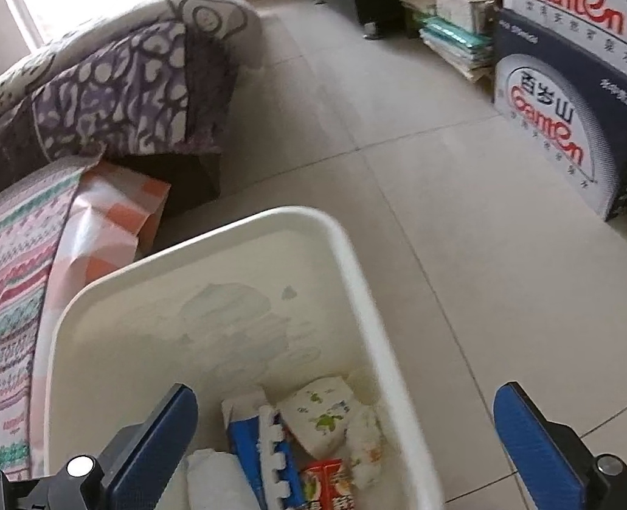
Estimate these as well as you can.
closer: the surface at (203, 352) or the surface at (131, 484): the surface at (131, 484)
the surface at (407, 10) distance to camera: 38 inches
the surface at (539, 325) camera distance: 16 inches
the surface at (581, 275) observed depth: 17 inches
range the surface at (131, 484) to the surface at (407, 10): 49 inches
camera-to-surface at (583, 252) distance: 18 inches
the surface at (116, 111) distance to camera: 18 inches
